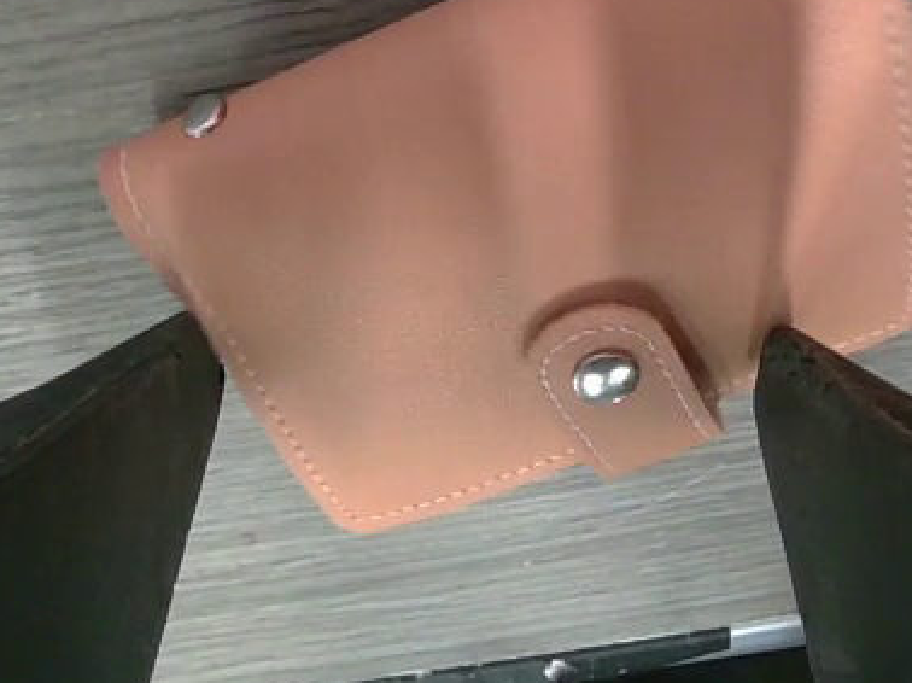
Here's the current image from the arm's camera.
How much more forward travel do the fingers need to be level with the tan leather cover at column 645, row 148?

around 0.4 inches

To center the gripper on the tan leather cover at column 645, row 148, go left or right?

right

